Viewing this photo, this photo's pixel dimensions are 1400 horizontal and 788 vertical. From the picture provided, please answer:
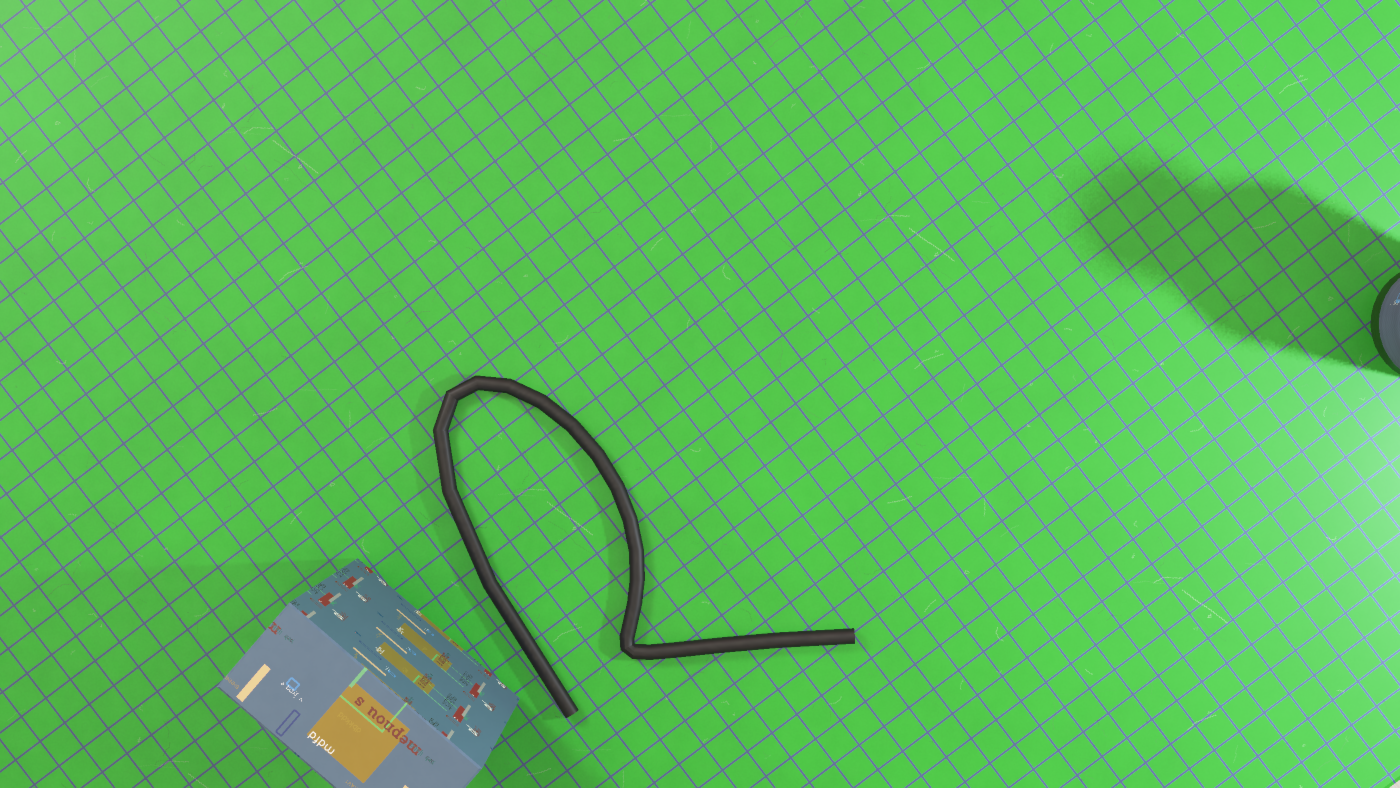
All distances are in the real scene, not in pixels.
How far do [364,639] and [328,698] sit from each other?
4.6 centimetres

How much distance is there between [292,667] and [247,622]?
0.612 ft

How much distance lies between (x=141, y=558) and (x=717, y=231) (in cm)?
27.4

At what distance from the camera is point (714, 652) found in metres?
1.143

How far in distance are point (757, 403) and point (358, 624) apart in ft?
0.682

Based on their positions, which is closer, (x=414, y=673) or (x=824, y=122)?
(x=414, y=673)

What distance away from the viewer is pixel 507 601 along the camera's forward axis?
1.143 metres

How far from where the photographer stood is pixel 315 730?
0.969 m

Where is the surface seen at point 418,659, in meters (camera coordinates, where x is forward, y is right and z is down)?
(1.055, -0.107, 0.101)

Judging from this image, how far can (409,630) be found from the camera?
1093mm

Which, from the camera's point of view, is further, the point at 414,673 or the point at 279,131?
the point at 279,131

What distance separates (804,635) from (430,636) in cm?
15.4

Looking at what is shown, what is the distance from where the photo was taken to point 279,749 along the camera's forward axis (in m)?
1.151

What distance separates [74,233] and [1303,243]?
50.7cm

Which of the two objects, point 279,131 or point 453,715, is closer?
point 453,715

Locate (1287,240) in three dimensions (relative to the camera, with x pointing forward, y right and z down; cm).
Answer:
(114.1, 24.2, -6.3)

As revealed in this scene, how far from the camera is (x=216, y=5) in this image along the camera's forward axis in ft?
3.749

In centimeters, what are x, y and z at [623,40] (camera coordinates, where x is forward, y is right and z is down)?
(114.2, -3.2, -14.6)

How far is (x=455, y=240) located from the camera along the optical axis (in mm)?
1144

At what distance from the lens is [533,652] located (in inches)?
44.97

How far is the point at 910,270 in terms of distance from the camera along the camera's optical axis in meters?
1.143
